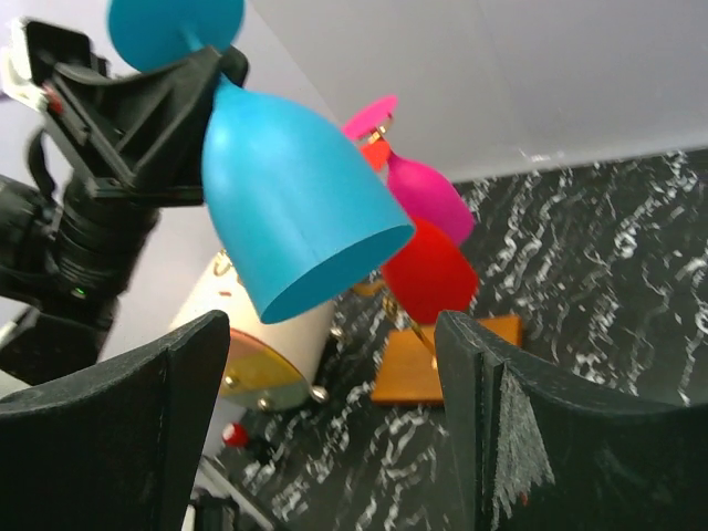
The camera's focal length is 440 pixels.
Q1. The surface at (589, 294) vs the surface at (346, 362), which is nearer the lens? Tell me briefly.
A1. The surface at (589, 294) is closer.

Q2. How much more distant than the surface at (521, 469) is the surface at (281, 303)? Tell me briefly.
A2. Around 12.2 centimetres, I think.

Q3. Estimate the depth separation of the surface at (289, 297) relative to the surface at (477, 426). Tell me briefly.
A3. Estimated 10.0 centimetres.

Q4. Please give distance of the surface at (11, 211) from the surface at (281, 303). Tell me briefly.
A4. approx 20.2 centimetres

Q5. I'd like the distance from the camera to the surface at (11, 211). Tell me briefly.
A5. Somewhere near 27.0 centimetres.

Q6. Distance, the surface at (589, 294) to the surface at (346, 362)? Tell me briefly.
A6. I'd say 39.3 centimetres.

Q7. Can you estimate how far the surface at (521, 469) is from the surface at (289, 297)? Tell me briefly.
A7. Somewhere around 14.1 centimetres.

